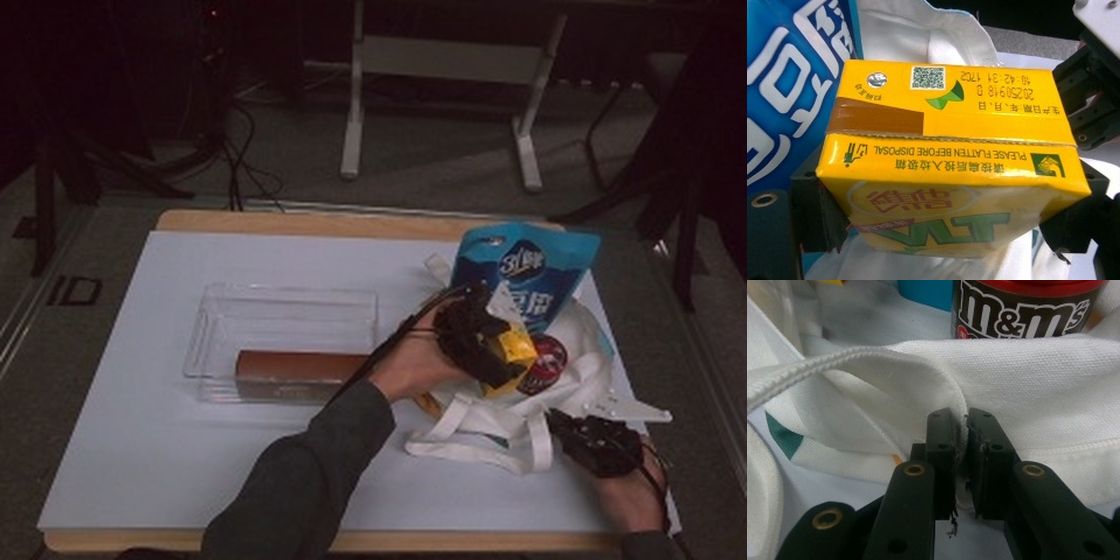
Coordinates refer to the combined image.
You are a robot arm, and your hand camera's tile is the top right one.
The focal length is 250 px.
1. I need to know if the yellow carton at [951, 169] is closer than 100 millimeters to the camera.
yes
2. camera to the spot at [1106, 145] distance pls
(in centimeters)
26.0 centimeters
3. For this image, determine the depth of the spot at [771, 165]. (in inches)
3.9 inches
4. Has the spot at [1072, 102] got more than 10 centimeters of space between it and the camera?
yes
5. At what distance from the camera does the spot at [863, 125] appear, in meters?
0.071 meters
